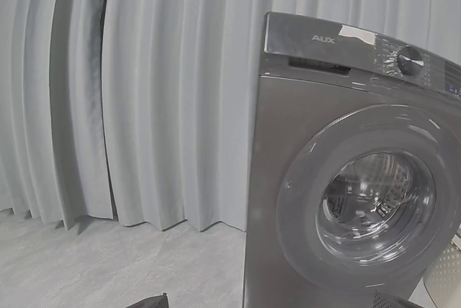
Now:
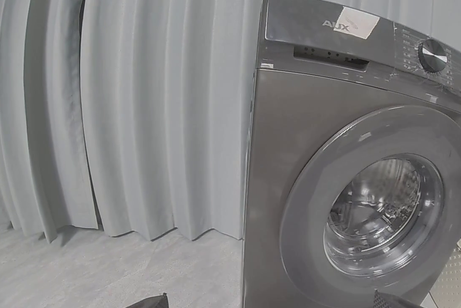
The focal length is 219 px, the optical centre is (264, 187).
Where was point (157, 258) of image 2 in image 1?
[168, 246]
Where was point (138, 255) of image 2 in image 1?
[150, 243]
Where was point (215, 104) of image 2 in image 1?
[224, 105]
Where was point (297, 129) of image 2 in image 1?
[291, 125]
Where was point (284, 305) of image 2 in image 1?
[282, 283]
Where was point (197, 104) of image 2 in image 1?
[208, 105]
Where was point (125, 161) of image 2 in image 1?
[141, 156]
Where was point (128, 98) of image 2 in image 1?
[145, 98]
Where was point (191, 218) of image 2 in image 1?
[200, 211]
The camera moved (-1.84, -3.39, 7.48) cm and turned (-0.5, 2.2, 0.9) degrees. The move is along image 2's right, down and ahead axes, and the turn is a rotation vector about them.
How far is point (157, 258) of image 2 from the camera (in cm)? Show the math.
In image 1: (168, 246)
Lens distortion: too large to triangulate
Depth ≈ 88.2 cm
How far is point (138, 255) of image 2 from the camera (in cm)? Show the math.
In image 1: (150, 243)
Lens distortion: too large to triangulate
Depth ≈ 87.4 cm
